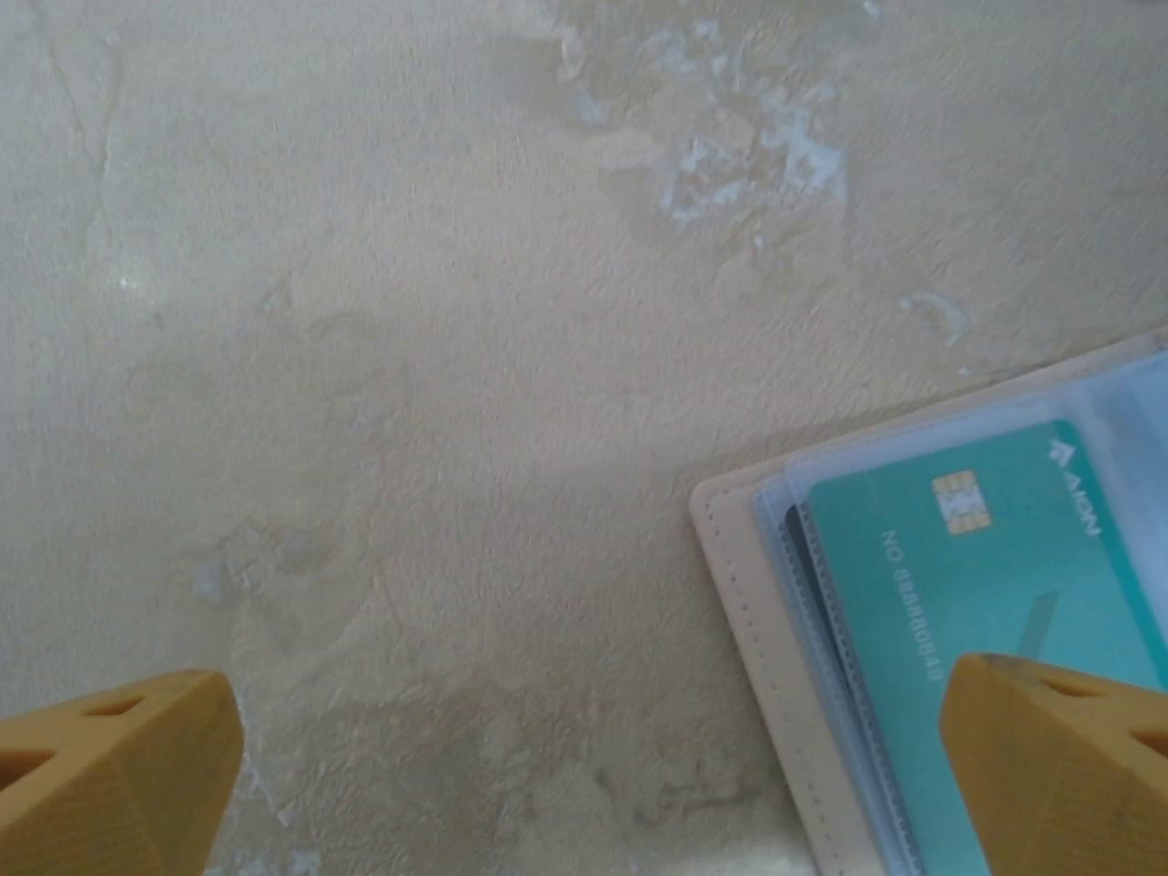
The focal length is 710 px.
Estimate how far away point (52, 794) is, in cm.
6.4
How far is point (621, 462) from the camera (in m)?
0.148
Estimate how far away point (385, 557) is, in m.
0.147
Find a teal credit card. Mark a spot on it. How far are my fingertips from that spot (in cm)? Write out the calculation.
Where the fingertips would meet: at (582, 692), depth ≈ 9.4 cm
Teal credit card: at (979, 546), depth ≈ 13.1 cm
Forward = object depth − fingertip depth = 13.1 − 9.4 = 3.7 cm
Right of the fingertips ≈ 7.4 cm
Down from the fingertips ≈ -1.3 cm
Total distance = √(forward² + right² + down²) = √(3.7² + 7.4² + (-1.3)²) = 8.4 cm
